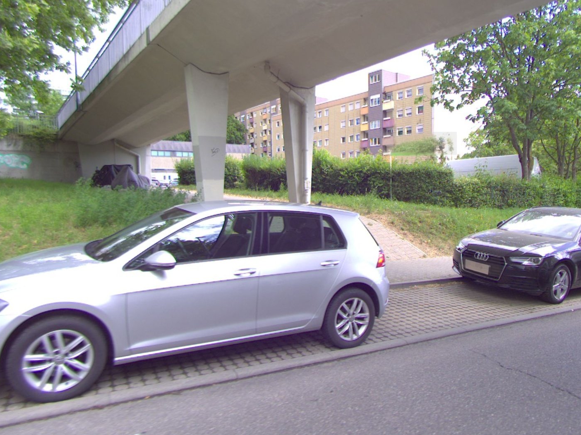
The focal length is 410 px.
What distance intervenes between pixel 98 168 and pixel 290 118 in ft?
55.3

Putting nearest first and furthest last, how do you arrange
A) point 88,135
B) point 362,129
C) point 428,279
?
point 428,279
point 88,135
point 362,129

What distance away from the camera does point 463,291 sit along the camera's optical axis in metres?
6.84

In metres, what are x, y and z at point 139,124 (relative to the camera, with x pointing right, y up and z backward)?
(-8.12, 4.87, -22.51)

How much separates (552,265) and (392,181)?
860 centimetres

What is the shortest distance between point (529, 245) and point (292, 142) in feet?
25.1

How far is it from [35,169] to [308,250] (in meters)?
27.8

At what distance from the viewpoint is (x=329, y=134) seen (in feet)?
243

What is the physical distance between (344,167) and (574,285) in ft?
30.9

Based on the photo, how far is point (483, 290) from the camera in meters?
6.86

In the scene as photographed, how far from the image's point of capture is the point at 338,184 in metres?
16.3

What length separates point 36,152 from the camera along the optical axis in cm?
2637

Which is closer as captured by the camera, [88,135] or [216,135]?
[216,135]

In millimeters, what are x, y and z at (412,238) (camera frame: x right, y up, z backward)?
(3270, -532, -10735)

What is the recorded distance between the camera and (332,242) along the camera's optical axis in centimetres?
441

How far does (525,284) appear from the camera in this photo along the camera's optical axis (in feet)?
20.4

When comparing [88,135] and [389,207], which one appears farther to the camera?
[88,135]

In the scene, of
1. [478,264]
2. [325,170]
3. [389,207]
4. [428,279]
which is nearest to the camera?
[478,264]

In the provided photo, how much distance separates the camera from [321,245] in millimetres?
4585

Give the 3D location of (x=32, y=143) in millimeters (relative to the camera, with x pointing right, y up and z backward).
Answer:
(-15960, 4410, -26305)

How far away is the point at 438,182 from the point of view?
14.0 m

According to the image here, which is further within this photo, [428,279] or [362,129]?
[362,129]

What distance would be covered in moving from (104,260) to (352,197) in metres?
11.2
